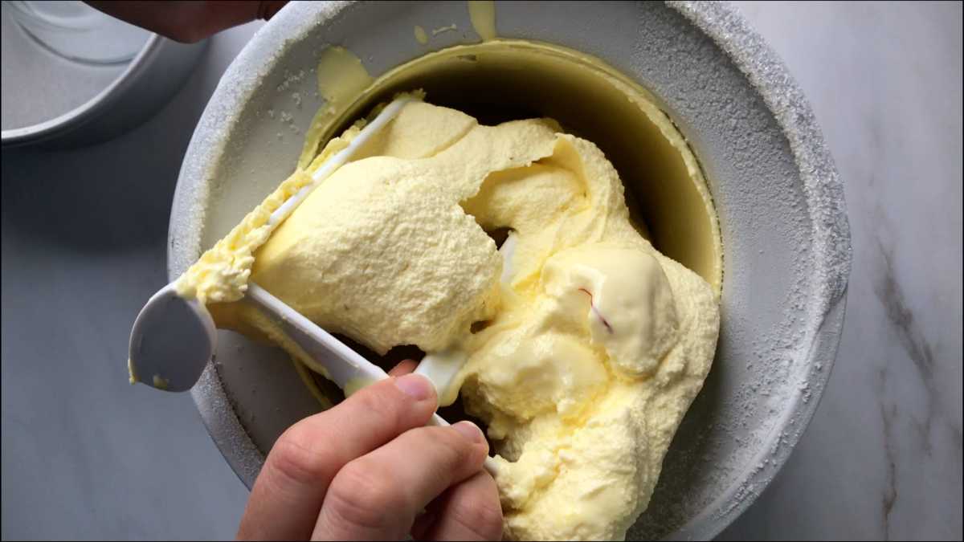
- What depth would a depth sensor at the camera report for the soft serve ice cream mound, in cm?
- about 38.7 centimeters
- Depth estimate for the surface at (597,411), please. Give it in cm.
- about 37.0 centimeters
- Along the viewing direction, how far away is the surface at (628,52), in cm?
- about 39.1 centimeters
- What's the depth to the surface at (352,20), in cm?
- about 37.7 centimeters
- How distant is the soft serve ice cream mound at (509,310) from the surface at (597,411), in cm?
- about 4.6 centimeters
